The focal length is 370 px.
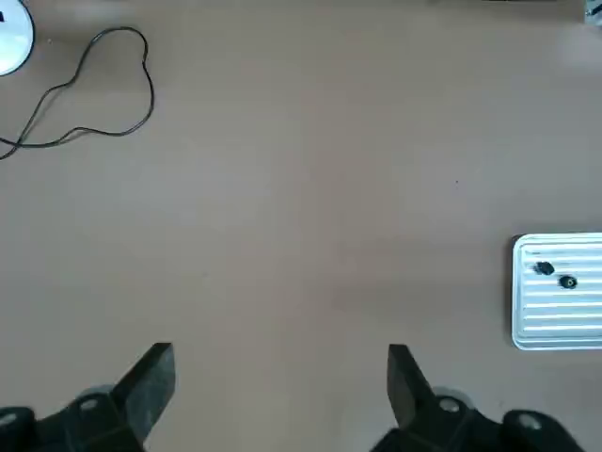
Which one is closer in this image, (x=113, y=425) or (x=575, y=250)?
(x=113, y=425)

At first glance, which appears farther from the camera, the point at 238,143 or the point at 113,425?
the point at 238,143

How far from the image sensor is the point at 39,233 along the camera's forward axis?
61.2cm

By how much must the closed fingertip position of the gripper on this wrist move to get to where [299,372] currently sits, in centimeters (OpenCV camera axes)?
(0.3, 19.3, 47.2)

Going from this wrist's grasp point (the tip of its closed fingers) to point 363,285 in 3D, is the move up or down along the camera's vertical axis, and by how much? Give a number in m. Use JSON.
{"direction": "down", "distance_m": 0.042}

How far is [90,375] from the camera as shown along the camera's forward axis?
62.5 cm

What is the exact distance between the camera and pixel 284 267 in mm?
618

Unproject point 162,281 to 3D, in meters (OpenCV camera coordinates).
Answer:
(-0.238, 0.085, 0.618)

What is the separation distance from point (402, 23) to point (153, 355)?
65.0 cm

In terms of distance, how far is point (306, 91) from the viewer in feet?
1.982

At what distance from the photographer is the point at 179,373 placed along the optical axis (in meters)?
0.626

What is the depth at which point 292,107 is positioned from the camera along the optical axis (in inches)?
23.83

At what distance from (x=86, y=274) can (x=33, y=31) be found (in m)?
0.408

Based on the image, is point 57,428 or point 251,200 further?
point 251,200

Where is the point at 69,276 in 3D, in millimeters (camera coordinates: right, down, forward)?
(-397, 77, 616)

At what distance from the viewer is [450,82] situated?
0.605 metres

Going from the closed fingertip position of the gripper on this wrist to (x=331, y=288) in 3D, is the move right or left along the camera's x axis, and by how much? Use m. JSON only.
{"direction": "right", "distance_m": 0.057}

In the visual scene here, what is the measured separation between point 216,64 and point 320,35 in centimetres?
17.8

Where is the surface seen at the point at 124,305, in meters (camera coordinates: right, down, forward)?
(-0.304, 0.127, 0.620)

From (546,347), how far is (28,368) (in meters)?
0.888

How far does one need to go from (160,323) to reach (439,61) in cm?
64.5

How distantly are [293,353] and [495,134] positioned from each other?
0.505 m

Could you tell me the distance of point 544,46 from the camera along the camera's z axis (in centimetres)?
60.3

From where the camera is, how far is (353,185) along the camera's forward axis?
612 mm

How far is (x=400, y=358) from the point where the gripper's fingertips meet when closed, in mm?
53
